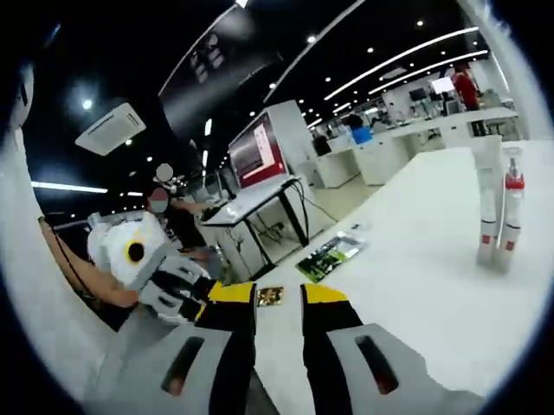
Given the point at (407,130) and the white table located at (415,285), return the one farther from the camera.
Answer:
the point at (407,130)
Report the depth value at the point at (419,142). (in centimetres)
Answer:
approx. 238.8 centimetres
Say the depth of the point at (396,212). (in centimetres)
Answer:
approx. 43.1 centimetres
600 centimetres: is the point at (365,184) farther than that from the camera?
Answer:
no
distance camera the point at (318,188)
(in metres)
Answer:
approx. 4.329 metres
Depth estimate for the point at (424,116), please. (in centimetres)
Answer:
approx. 339.6 centimetres
